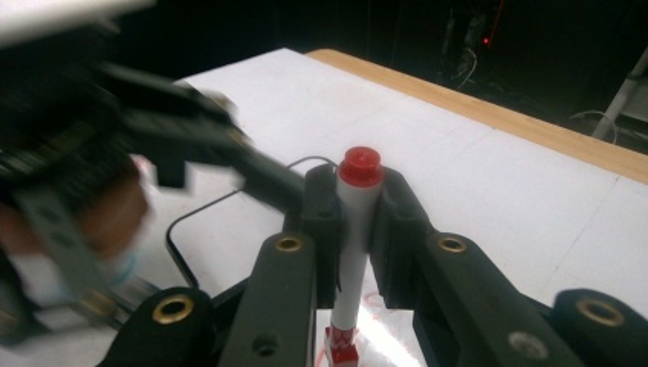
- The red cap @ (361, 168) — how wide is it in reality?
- 1.1 cm
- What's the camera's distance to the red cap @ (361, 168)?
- 8.3 cm
